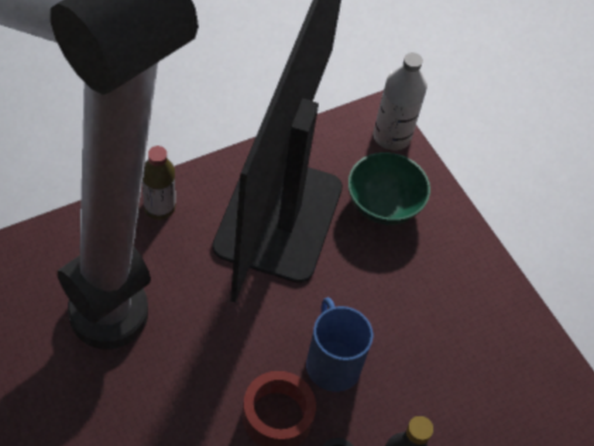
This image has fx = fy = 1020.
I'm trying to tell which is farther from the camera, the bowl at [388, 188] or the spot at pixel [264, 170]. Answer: The bowl at [388, 188].
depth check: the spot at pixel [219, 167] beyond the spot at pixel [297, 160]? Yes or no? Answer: Yes.
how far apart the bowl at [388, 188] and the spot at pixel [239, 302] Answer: Roughly 1.1 ft.
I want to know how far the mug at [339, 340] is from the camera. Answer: Roughly 5.2 ft.
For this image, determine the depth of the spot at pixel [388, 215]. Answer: Roughly 5.6 ft.
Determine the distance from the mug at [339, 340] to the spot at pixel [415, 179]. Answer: Roughly 1.0 ft.
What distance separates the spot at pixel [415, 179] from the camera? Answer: Roughly 5.7 ft.
